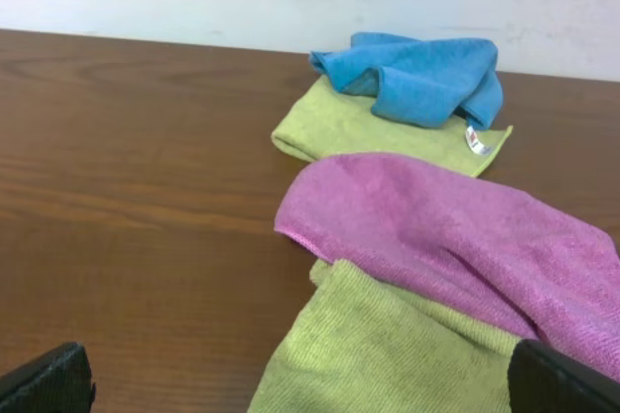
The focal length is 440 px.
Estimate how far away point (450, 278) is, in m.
0.26
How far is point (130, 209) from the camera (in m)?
0.34
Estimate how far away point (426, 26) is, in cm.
56.7
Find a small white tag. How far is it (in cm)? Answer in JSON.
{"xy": [472, 136], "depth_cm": 43.8}
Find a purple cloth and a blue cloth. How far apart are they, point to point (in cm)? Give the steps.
Purple cloth: at (450, 235), depth ≈ 26.3 cm
Blue cloth: at (429, 78), depth ≈ 44.6 cm
Gap across the image ≈ 16.0 cm
Depth gap = 44.6 - 26.3 = 18.3 cm
Straight-line distance = √(gap across the image² + depth gap²) = √(16.0² + 18.3²) = 24.3 cm
